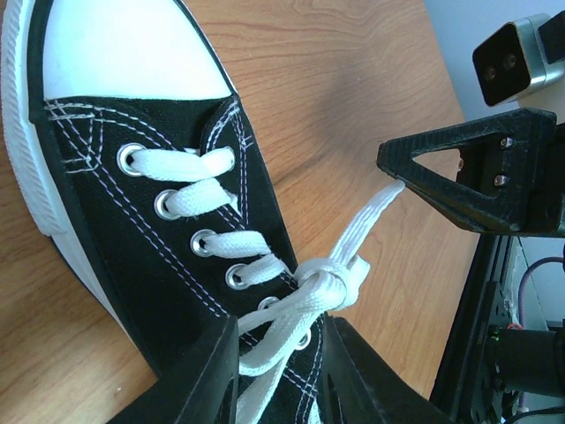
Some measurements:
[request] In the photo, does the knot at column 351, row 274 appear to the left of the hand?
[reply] No.
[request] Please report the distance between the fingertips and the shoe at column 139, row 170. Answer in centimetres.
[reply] The distance from the fingertips to the shoe at column 139, row 170 is 6.3 centimetres.
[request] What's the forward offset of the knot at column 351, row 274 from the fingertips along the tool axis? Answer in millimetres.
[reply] The approach-axis offset between the TCP and the knot at column 351, row 274 is 36 millimetres.
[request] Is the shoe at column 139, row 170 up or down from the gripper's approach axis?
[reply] In the end effector's frame, the vertical direction toward the shoe at column 139, row 170 is up.
